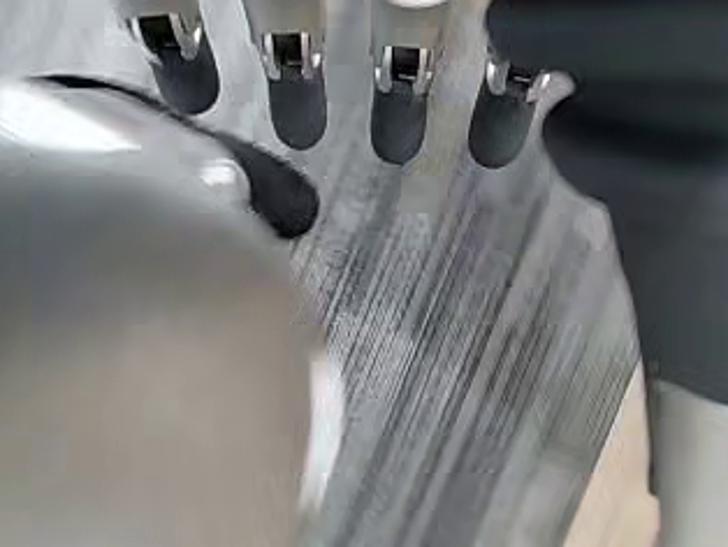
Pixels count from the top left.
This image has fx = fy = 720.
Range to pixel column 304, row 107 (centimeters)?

19.3 centimeters

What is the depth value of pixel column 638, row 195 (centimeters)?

5.6 centimeters

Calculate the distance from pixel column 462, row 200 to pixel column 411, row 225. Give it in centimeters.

4.6 centimeters

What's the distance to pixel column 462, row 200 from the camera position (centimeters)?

59.1 centimeters

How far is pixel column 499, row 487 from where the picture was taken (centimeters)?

60.5 centimeters

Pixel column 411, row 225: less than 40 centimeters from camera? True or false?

false

